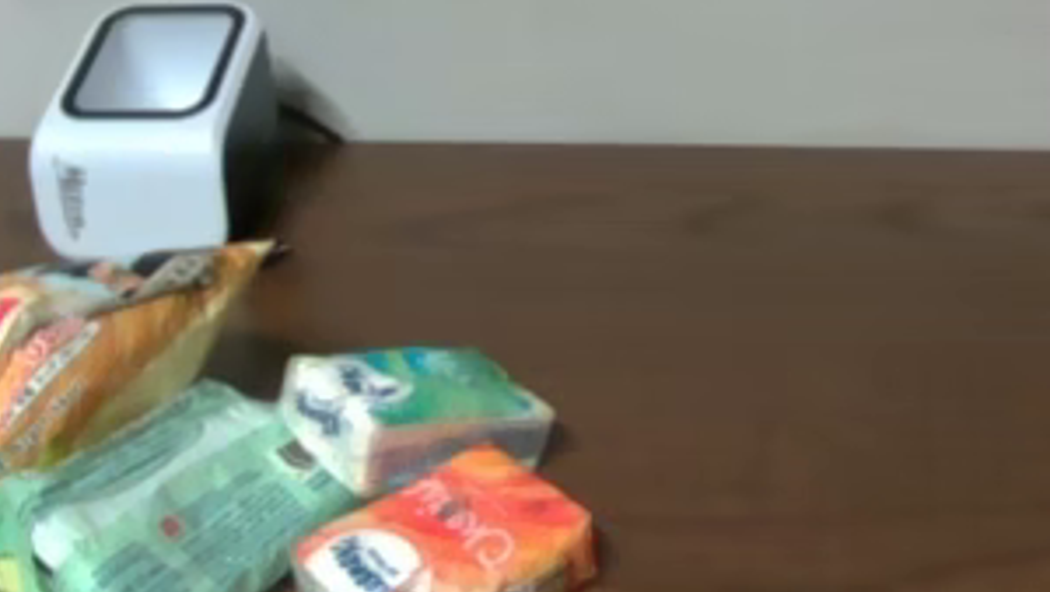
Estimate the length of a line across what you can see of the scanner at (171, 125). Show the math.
Actual size: about 11.5 cm
Edge pixels: (28, 149), (277, 108)
Size in pixels = sqrt((277 - 28)^2 + (149 - 108)^2) = 252 px
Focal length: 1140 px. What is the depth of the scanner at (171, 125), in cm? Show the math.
Depth = focal length * actual size / size in pixels = 1140 * 11.5 / 252 = 52.0 cm
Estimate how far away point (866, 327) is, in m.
0.446
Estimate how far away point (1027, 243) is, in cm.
50.0
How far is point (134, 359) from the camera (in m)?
0.342
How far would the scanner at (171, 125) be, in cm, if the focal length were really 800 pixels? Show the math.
Depth = focal length * actual size / size in pixels = 800 * 11.5 / 252 = 36.5 cm
